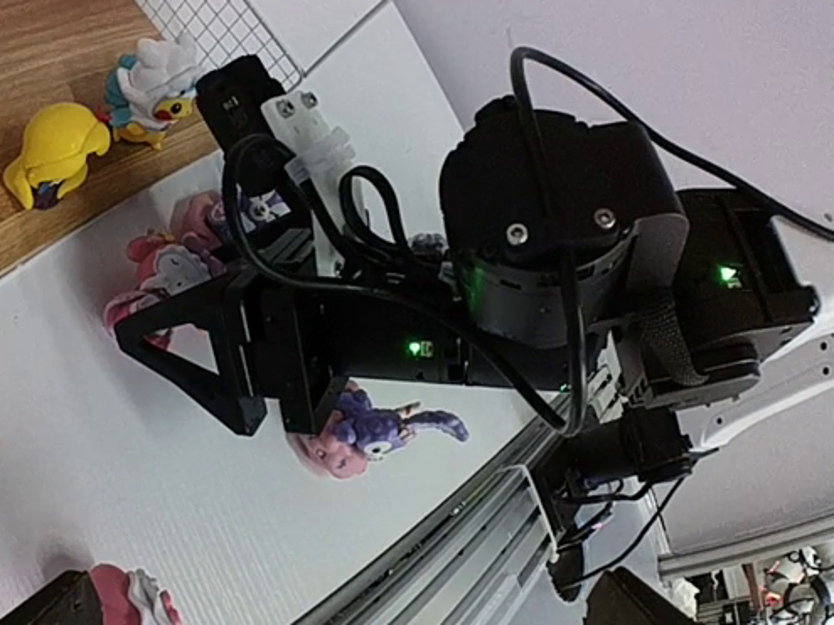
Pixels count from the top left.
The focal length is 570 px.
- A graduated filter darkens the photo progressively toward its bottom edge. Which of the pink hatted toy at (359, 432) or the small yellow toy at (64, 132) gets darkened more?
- The pink hatted toy.
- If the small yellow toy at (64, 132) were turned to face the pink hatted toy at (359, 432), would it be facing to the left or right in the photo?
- Right.
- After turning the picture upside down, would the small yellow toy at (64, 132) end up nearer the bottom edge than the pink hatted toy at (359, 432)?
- Yes.
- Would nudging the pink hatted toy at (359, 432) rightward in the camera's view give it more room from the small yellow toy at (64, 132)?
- Yes.
